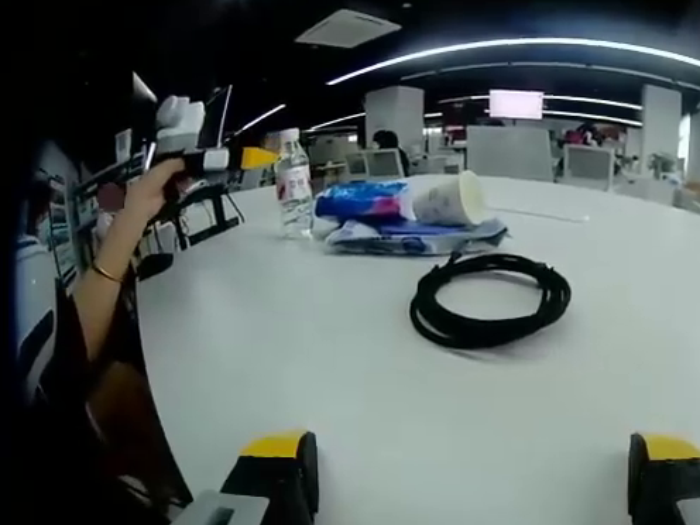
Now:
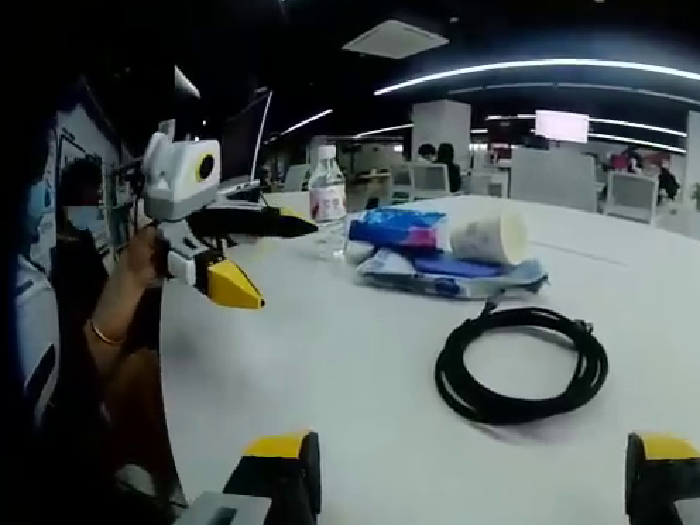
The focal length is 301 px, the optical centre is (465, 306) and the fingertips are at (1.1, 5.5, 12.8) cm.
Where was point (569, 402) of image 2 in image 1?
[539, 323]
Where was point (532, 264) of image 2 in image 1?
[492, 222]
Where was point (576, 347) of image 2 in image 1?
[540, 285]
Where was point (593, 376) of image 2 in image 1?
[558, 301]
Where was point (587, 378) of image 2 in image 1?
[553, 303]
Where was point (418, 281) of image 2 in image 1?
[386, 243]
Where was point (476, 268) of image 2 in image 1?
[439, 229]
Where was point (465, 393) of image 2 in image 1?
[439, 322]
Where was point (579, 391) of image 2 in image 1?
[547, 313]
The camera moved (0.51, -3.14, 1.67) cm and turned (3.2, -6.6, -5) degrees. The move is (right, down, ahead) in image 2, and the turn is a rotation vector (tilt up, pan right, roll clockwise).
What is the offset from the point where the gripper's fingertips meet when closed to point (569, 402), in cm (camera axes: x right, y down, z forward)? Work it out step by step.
Match in image 1: (539, 323)
Lens distortion: too large to triangulate
Estimated depth ≈ 15.8 cm
Right of the camera ≈ 5.9 cm
Down from the camera ≈ 5.5 cm
From the fingertips = (right, down, depth) − fingertips = (5.9, 5.5, 15.8) − (1.1, 5.5, 12.8) = (4.8, 0.0, 3.0) cm
Would the fingertips close on that exact spot? no
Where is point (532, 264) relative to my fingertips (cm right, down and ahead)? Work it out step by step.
Match in image 1: (492, 222)
Lens distortion: too large to triangulate
Estimated depth ≈ 35.1 cm
Right of the camera ≈ 8.0 cm
Down from the camera ≈ -5.0 cm
From the fingertips = (right, down, depth) − fingertips = (8.0, -5.0, 35.1) − (1.1, 5.5, 12.8) = (6.9, -10.5, 22.3) cm
Would the fingertips close on that exact spot? no
